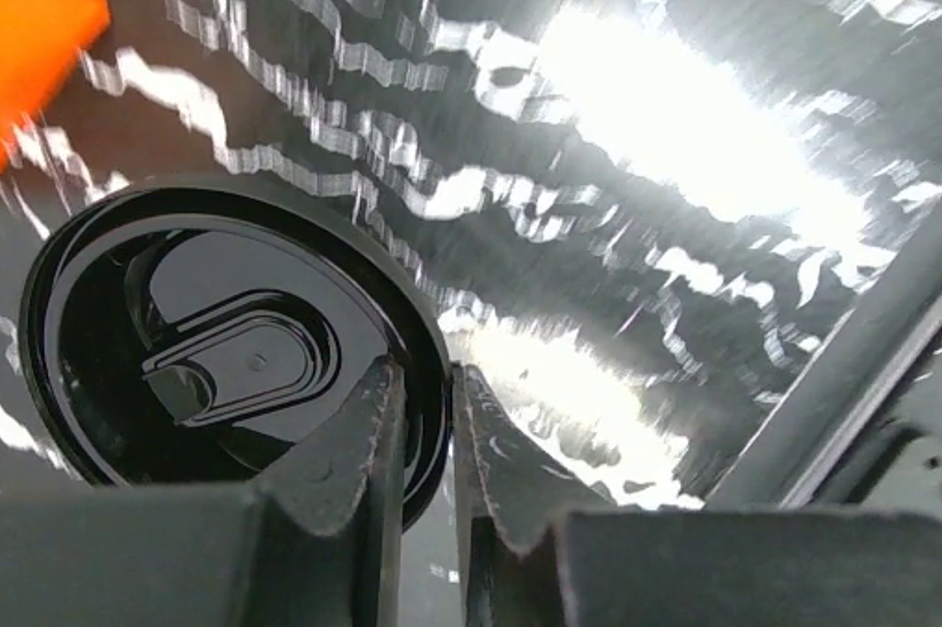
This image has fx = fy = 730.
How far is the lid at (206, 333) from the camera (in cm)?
14.7
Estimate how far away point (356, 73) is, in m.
0.308
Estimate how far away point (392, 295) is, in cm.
13.2
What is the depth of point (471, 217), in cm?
31.8
